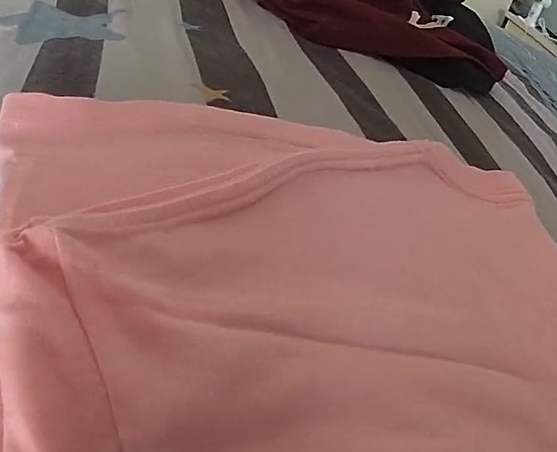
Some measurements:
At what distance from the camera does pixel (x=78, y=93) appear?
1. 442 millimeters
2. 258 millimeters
2
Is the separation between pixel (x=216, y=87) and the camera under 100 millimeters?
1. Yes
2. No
2
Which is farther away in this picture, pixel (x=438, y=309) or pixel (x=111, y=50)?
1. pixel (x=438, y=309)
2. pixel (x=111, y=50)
2
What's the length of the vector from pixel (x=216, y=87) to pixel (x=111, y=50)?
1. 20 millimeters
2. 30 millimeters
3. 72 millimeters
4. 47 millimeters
3
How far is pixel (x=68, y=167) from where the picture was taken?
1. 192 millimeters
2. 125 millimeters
1
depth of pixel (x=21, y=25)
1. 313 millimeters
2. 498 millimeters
1
